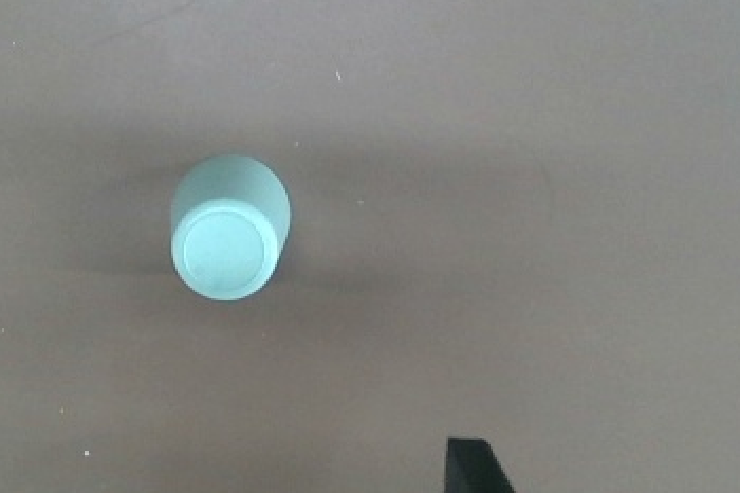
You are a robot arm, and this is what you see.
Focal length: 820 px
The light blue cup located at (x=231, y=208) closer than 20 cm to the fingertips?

No.

